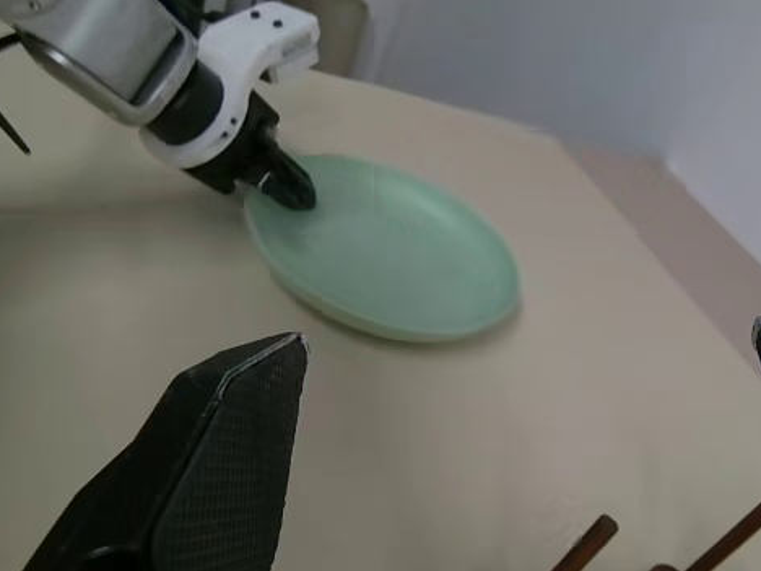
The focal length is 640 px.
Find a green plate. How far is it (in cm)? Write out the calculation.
Position in the image: (392, 259)
Endpoints: (248, 192), (514, 310)
Size in pixels = sqrt((514 - 248)**2 + (310 - 192)**2) = 291 px
True size ~ 19.7 cm
Distance from the camera = focal length * true size / size in pixels = 640 * 19.7 / 291 = 43.3 cm
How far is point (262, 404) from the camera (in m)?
0.083
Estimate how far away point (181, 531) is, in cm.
6.2
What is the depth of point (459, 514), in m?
0.312
